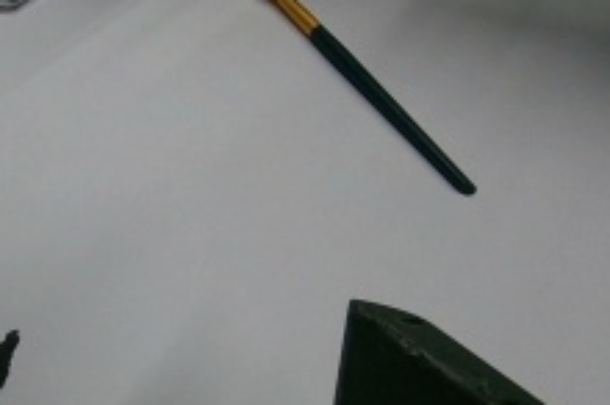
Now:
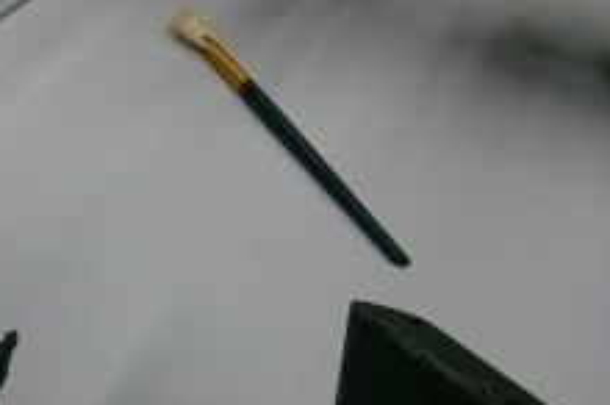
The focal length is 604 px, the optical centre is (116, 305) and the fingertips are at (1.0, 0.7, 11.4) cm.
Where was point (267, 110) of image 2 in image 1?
[337, 53]
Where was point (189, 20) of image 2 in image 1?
out of view
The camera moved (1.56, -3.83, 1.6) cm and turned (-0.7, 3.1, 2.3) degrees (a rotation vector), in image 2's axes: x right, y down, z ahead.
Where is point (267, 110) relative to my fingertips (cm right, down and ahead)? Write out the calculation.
In image 1: (337, 53)
Lens distortion: small
Corrected for the turn = (337, 53) rotated by (0.7, -3.1, -2.3) degrees = (291, 41)
Parallax in y = 41 - 110 = -69 px
Pixels from centre = 41 - 305 = -264 px
Depth = (focal length × move down - pixels from centre × move ahead) / parallax = (604 × (-3.83) - (-264) × 1.6) / (-69) = (-2313.32 - (-422.4)) / (-69) = -1890.92 / (-69) = 27.4 cm
Right of the camera = (x - centre x) × depth / focal length = (267 - 116) × 27.4 / 604 = 6.8 cm
Down from the camera = (y - centre y) × depth / focal length = (110 - 305) × 27.4 / 604 = -8.8 cm
Offset = (right, down, depth) - fingertips = (6.8, -8.8, 27.4) - (1.0, 0.7, 11.4) = (5.8, -9.5, 16.0) cm
Between the fingers? no
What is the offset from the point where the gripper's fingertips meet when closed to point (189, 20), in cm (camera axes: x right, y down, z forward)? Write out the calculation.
In image 1: out of view, so can't triangulate
Depth ≈ 29.0 cm
Right of the camera = (x - centre x) × depth / focal length = (189 - 116) × 29.0 / 604 = 3.5 cm
Down from the camera = (y - centre y) × depth / focal length = (20 - 305) × 29.0 / 604 = -13.7 cm
Offset = (right, down, depth) - fingertips = (3.5, -13.7, 29.0) - (1.0, 0.7, 11.4) = (2.5, -14.4, 17.6) cm
Between the fingers? no
